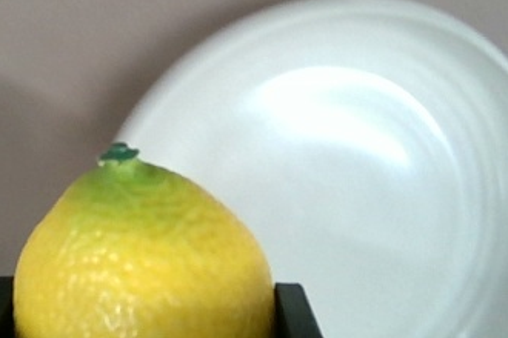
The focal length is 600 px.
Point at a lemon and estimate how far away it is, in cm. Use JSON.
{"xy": [145, 291], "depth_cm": 11.6}
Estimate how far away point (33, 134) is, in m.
0.207
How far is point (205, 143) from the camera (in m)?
0.212
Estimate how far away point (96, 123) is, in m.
0.210
